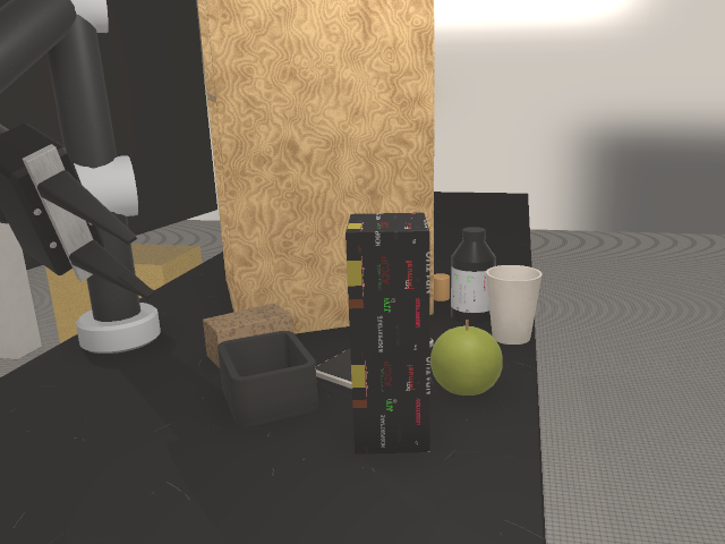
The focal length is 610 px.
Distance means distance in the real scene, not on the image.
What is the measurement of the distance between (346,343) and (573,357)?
2187 mm

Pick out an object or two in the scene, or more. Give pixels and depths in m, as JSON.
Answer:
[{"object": "cup", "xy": [512, 302], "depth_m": 0.715}, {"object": "bottle", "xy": [471, 278], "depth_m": 0.790}, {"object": "box", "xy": [389, 331], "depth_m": 0.497}, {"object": "cylinder", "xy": [441, 287], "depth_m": 0.887}]

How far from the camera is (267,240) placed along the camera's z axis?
755mm

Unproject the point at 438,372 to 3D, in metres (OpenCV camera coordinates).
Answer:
(0.076, 0.100, 0.606)

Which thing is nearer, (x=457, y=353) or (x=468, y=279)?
(x=457, y=353)

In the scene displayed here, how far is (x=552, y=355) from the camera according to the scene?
8.959ft

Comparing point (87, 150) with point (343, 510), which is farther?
point (87, 150)

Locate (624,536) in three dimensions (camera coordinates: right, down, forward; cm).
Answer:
(71.4, 72.1, 162.7)

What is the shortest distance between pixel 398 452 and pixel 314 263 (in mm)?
313

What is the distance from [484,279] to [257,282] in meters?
0.289

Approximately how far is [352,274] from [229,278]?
1.860ft

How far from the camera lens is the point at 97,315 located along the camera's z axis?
2.517ft

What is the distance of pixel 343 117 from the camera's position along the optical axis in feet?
2.422

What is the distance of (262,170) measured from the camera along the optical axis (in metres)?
0.730

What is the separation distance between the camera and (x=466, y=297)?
2.625 feet

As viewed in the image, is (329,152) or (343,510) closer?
(343,510)

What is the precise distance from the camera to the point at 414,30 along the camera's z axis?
2.401 feet

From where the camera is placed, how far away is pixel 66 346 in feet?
2.587
